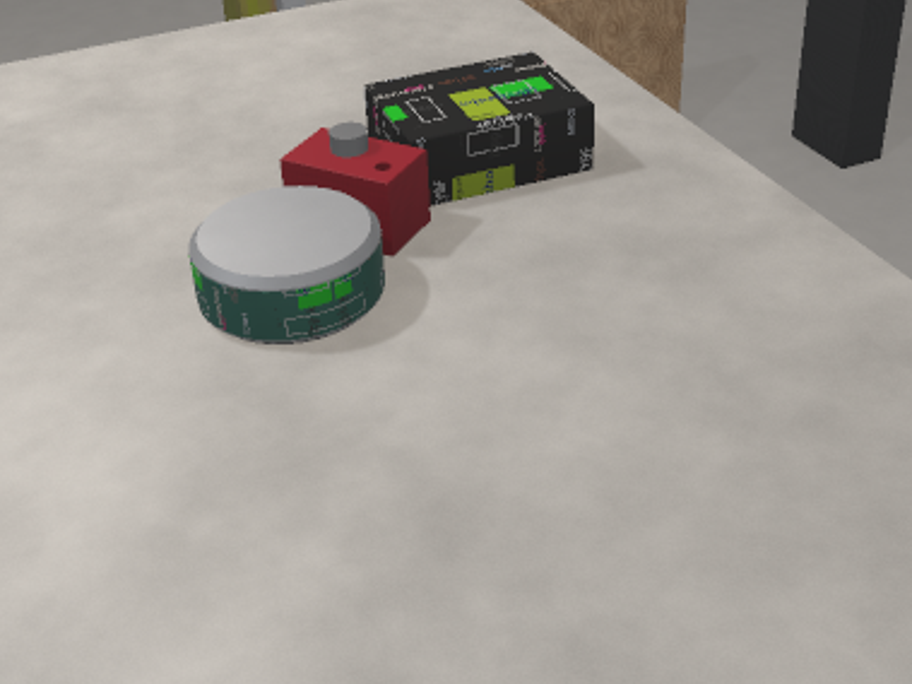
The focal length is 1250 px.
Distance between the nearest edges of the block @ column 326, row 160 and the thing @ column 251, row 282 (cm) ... 0.4
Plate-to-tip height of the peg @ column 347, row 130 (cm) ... 1.0
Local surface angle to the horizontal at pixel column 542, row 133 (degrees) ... 90
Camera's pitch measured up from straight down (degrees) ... 54
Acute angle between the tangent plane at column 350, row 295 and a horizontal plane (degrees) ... 90
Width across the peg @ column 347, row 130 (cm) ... 1.8
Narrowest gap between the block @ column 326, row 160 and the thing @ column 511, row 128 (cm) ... 0.5
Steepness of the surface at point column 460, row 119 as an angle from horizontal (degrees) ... 2
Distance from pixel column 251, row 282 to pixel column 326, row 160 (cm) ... 9.7
